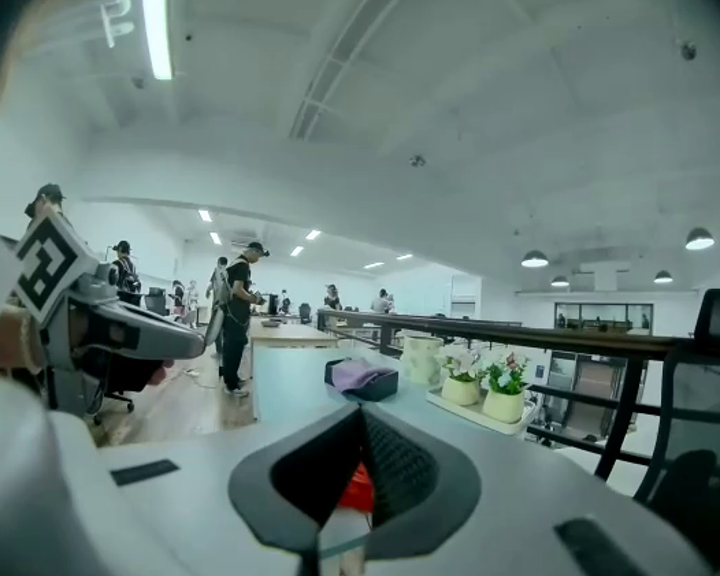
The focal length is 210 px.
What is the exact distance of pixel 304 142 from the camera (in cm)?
256.1

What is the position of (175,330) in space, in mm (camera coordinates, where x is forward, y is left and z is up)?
(148, 167, -35)

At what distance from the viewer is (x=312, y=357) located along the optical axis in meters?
1.088

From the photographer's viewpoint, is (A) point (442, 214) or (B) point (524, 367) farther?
(A) point (442, 214)

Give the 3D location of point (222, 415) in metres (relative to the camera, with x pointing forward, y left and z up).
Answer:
(1.497, 1.287, -1.154)

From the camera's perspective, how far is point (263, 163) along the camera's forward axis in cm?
234.7

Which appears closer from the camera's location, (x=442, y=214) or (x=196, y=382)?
(x=196, y=382)

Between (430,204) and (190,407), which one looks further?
(430,204)

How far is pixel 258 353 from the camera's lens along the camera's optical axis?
103.4 cm

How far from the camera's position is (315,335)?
1965 millimetres

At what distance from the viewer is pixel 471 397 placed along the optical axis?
540 millimetres

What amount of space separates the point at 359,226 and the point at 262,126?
1.983 metres

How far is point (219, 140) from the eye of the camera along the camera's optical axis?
2063mm

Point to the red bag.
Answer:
[357, 487]

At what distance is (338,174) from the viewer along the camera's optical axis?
2.794 meters

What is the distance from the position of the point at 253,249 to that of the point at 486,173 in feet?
11.702

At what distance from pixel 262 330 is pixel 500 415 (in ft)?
6.856

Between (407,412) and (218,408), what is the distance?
6.676 feet
